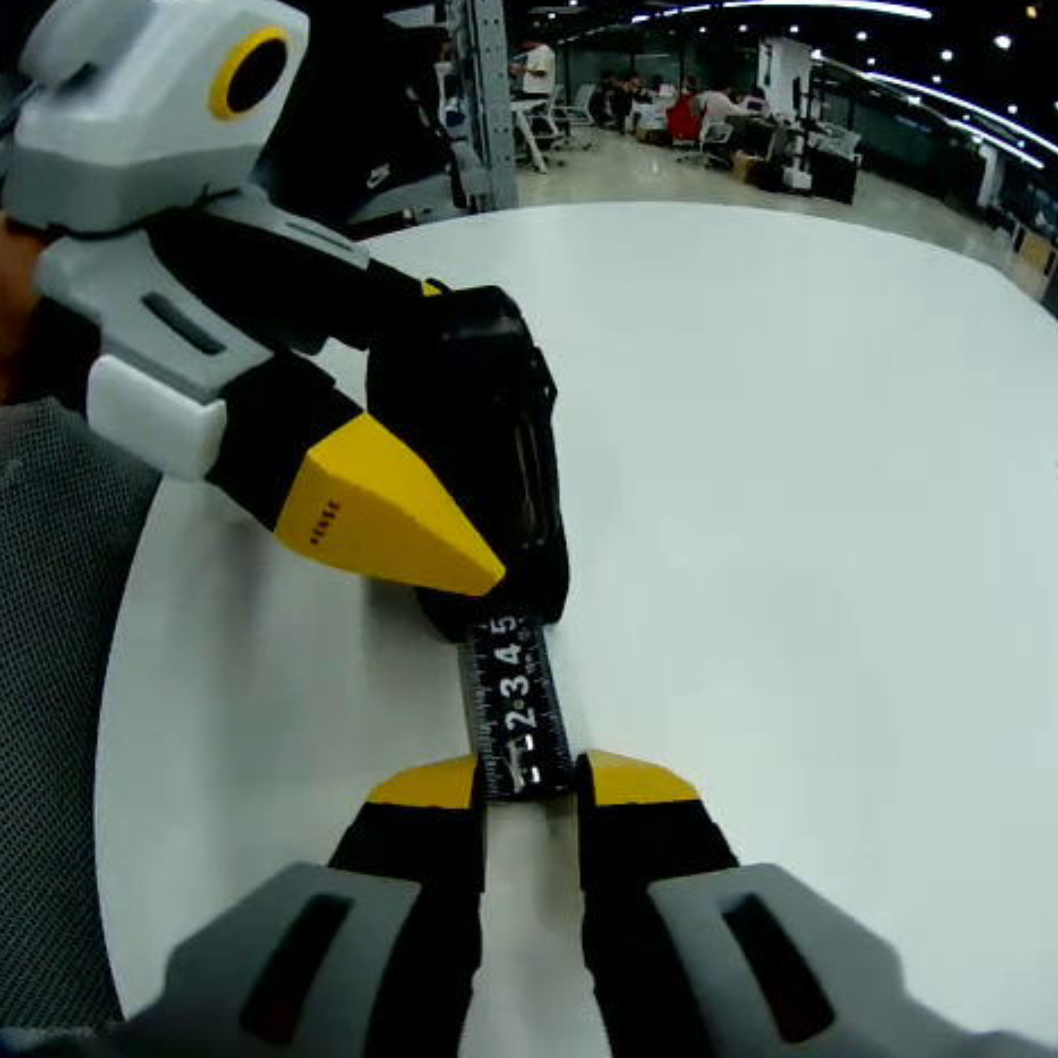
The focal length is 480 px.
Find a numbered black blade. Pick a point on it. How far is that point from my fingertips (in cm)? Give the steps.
Where the fingertips would meet: pixel (549, 748), depth ≈ 12.5 cm
Numbered black blade: pixel (524, 753), depth ≈ 10.9 cm
Ahead = object depth - fingertip depth = 10.9 - 12.5 = -1.6 cm
Right of the fingertips ≈ -0.7 cm
Down from the fingertips ≈ -0.7 cm
Total distance = √(ahead² + right² + down²) = √((-1.6)² + (-0.7)² + (-0.7)²) = 1.9 cm
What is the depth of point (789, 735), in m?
0.122
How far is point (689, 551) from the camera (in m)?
0.164
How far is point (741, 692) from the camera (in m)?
0.132
